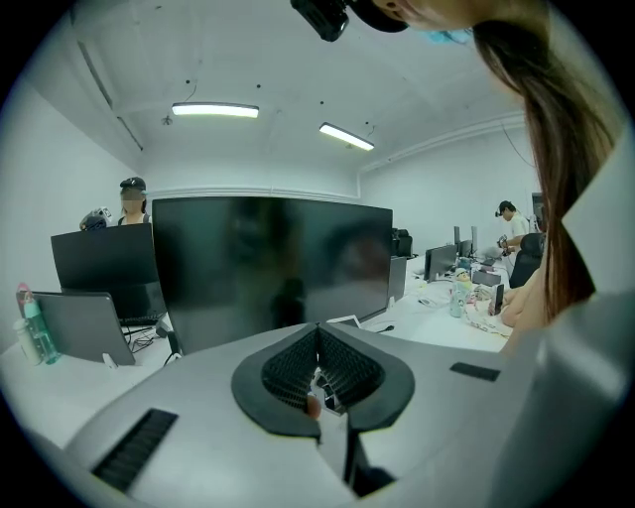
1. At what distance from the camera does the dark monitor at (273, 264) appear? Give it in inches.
11.7 inches
